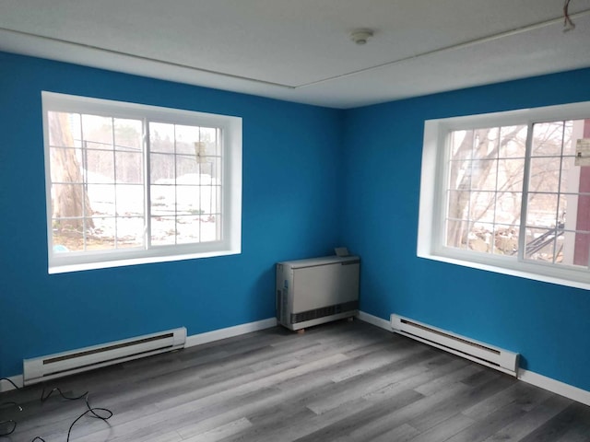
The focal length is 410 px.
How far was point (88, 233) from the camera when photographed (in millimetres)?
3422

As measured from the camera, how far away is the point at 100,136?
341 cm

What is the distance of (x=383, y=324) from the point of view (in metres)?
4.41

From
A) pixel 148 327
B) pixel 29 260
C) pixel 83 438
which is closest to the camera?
pixel 83 438

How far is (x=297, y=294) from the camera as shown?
417cm

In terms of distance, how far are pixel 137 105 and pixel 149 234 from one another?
112cm

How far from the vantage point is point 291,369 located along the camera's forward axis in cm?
341

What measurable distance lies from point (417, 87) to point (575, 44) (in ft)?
4.29

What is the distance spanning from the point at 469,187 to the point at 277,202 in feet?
6.20

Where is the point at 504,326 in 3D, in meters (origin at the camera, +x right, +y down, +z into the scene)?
(1.74, 0.87, 3.40)

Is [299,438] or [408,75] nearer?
[299,438]

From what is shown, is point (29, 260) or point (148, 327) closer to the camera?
point (29, 260)

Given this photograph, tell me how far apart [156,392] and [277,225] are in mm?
1993

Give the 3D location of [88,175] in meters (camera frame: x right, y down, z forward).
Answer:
(-1.69, -0.37, 3.36)

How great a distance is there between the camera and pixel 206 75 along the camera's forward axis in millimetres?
3270

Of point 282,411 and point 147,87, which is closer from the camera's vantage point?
point 282,411

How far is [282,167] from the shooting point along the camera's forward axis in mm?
4312

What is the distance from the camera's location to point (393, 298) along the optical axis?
4.32 m

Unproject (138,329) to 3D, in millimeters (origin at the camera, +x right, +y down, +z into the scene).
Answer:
(-1335, 925, 3506)

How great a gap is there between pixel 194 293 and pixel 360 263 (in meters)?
1.90

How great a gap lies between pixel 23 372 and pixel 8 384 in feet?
0.40

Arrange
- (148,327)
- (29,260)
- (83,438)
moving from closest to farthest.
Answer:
(83,438), (29,260), (148,327)

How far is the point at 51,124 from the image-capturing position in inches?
126
